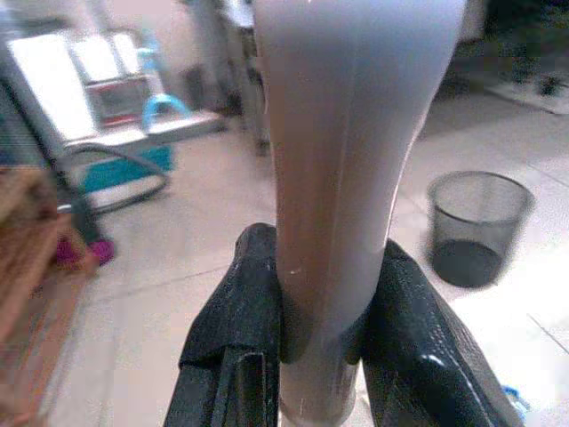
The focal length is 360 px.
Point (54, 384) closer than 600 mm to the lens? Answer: No
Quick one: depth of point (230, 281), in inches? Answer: The camera is 2.6 in from point (230, 281).
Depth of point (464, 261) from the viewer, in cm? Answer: I'd estimate 88.8 cm.
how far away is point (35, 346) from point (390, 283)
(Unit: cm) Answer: About 116.6 cm apart.
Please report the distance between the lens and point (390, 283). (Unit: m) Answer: Looks like 0.068 m.
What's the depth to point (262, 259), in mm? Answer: It's 69 mm away.
